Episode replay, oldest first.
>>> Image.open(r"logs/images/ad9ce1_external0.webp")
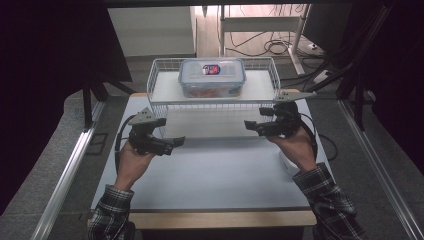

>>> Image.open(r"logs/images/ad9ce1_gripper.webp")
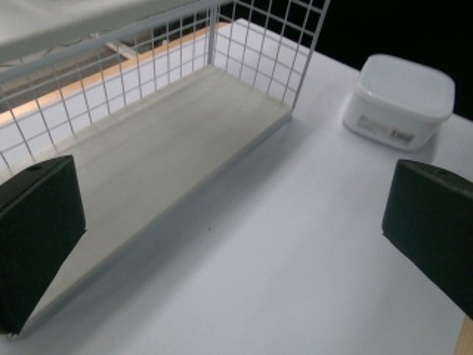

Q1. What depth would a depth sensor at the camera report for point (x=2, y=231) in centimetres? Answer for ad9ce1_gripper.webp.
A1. 6.0 cm

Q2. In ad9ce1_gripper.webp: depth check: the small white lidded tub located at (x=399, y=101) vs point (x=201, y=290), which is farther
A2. the small white lidded tub located at (x=399, y=101)

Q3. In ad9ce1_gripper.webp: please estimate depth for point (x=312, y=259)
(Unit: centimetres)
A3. 31.1 cm

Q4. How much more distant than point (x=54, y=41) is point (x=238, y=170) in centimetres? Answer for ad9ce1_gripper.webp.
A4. 23.7 cm

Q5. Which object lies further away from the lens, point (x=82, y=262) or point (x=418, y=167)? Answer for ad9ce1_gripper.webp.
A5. point (x=82, y=262)

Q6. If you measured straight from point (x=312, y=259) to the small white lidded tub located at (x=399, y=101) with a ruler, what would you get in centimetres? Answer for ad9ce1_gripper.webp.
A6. 22.7 cm

